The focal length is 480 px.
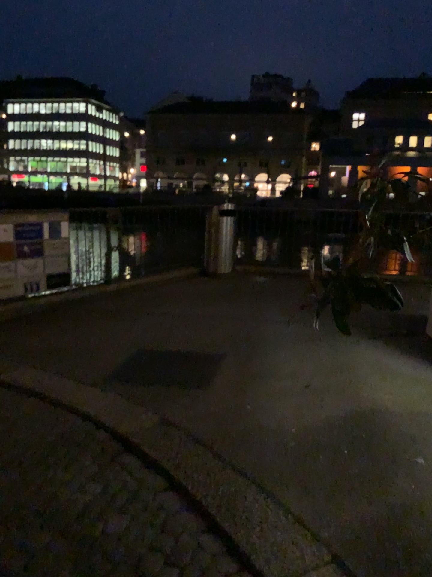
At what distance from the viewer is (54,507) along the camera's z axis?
216 centimetres

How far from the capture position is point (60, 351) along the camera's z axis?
4.25 meters

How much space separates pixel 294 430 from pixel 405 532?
0.94m

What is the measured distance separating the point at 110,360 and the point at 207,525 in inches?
85.9

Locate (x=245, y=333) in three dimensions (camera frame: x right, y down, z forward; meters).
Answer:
(0.30, 0.52, 4.81)

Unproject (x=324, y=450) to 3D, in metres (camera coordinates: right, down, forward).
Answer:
(0.60, 0.92, 2.62)

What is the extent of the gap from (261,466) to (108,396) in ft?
4.36

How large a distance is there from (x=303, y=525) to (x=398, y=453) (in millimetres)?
819

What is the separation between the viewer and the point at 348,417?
3010 mm

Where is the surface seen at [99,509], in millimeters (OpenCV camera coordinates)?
(-523, 1023, 2158)

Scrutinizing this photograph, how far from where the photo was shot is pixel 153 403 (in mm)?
3244

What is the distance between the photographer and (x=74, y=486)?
2324 mm

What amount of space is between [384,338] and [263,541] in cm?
298

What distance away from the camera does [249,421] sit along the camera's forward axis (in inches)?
117

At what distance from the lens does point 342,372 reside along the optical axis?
12.3 ft

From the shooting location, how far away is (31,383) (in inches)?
141

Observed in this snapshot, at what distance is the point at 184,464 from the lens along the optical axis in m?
2.53
